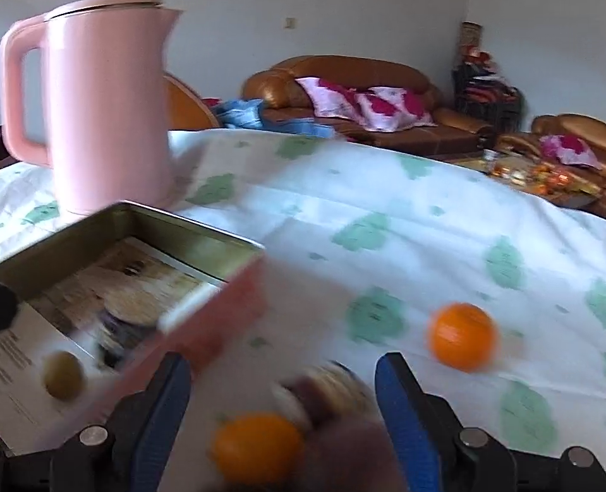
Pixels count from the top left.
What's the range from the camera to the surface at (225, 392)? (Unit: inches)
Close to 8.0 inches.
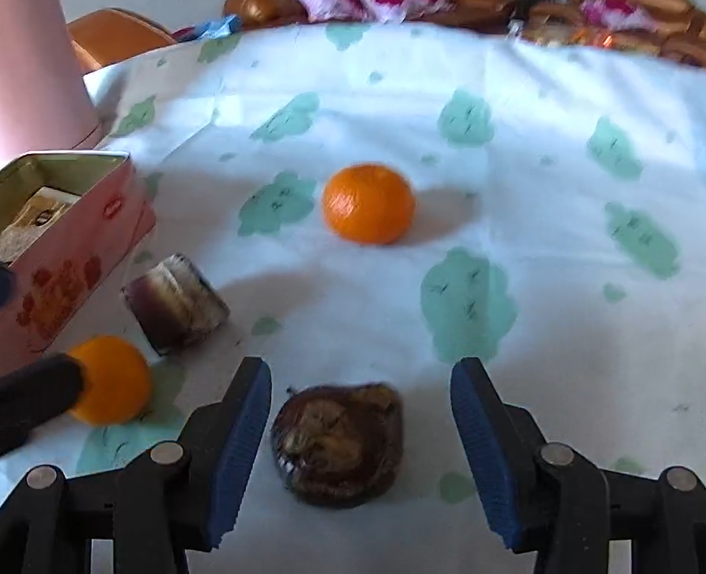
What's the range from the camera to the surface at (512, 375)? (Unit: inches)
Close to 6.5 inches.
